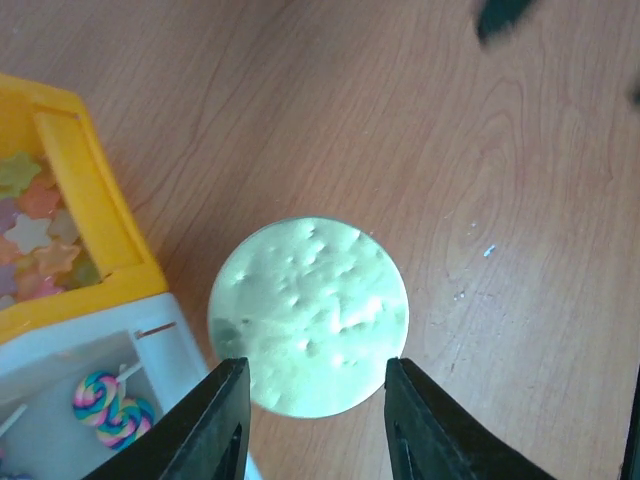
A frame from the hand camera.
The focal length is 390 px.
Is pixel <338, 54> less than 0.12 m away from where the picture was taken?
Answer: No.
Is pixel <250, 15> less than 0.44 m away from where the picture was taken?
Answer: Yes.
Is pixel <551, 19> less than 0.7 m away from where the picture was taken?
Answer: Yes.
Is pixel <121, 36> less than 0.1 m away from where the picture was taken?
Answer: No.
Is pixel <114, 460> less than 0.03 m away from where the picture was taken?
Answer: No.
